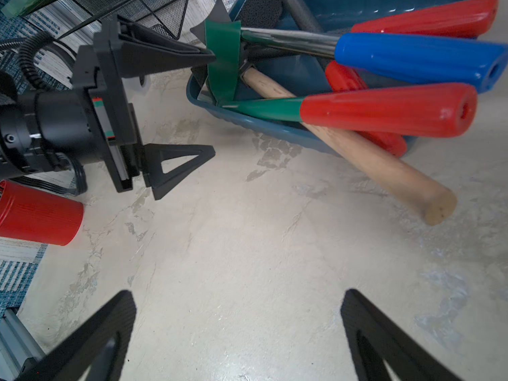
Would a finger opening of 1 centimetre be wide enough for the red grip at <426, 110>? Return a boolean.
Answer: False
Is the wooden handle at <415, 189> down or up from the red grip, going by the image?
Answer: Down.
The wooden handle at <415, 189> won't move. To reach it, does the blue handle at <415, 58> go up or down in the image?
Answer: Down.
